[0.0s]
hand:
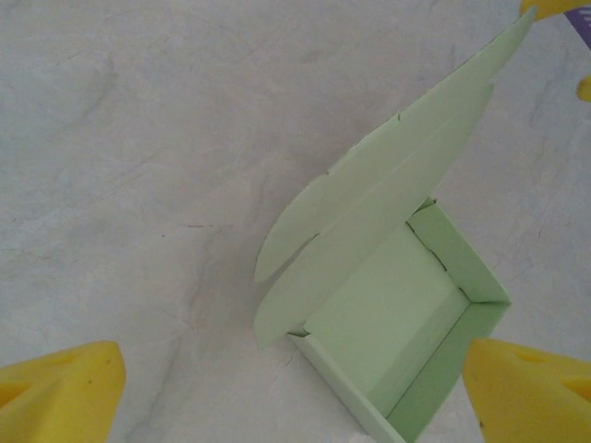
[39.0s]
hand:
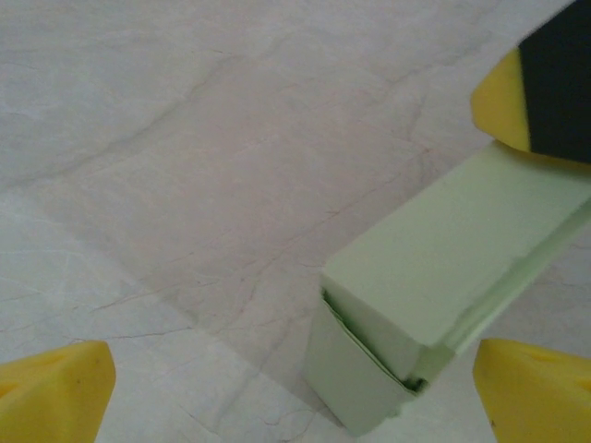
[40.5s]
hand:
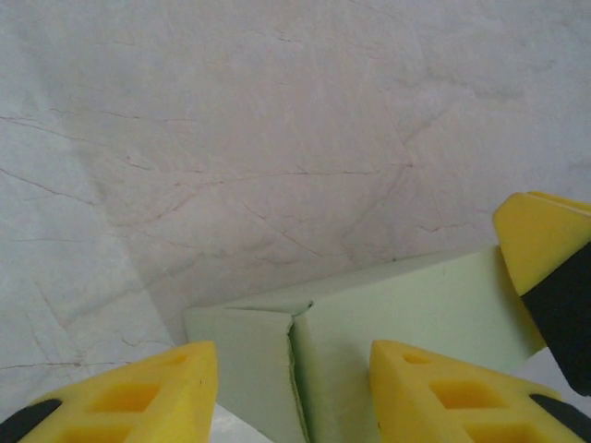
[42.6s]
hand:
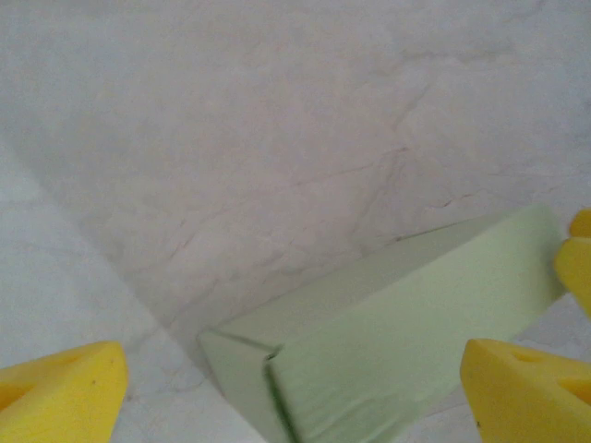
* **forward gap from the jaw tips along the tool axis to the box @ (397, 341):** 2.0 centimeters
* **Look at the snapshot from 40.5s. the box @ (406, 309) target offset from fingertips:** right: 3.4 centimeters, up: 0.1 centimeters, forward: 1.8 centimeters
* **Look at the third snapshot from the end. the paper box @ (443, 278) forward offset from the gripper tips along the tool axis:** 1.3 centimeters
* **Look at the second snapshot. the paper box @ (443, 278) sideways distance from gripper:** right: 4.1 centimeters
